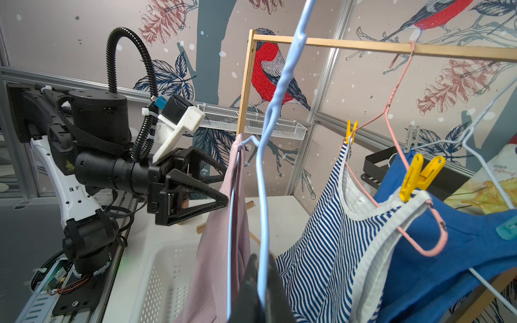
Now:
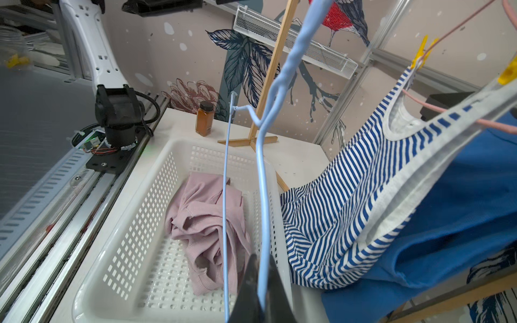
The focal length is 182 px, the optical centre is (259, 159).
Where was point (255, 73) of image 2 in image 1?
[222, 149]
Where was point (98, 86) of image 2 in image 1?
[68, 221]
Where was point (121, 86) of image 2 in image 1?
[93, 213]
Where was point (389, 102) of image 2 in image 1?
[339, 172]
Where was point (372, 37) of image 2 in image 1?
[311, 103]
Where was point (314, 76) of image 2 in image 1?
[274, 140]
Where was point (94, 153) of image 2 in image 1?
[62, 292]
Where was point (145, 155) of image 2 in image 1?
[121, 271]
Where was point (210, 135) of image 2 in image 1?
[187, 222]
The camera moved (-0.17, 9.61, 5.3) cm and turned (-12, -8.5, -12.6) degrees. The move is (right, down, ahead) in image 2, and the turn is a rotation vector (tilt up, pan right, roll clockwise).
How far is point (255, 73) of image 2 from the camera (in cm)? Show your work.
Same point in image 1: (222, 149)
Lens distortion: small, but non-square pixels can throw off triangulation
Depth by eye ≈ 73.1 cm
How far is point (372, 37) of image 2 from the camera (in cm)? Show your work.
Same point in image 1: (311, 103)
Lens distortion: small, but non-square pixels can throw off triangulation
Depth by eye ≈ 69.9 cm
